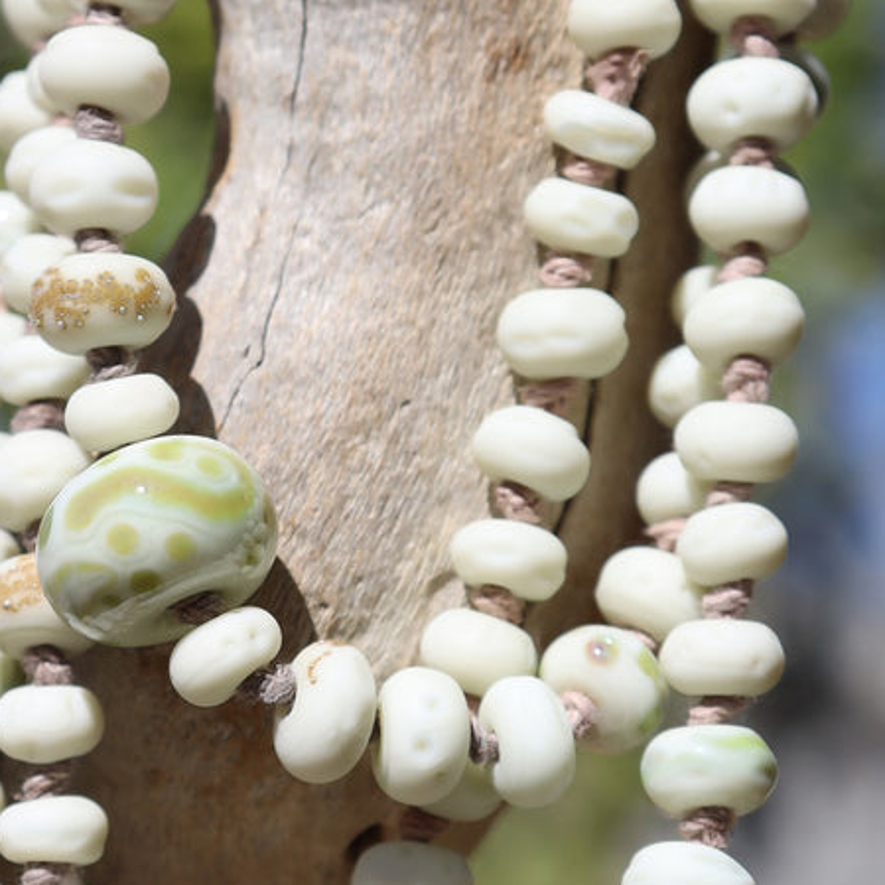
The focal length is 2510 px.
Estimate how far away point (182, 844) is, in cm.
22.4
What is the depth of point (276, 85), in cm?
23.0
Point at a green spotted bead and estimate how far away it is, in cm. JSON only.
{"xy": [154, 537], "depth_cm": 19.7}
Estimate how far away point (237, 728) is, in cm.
21.6
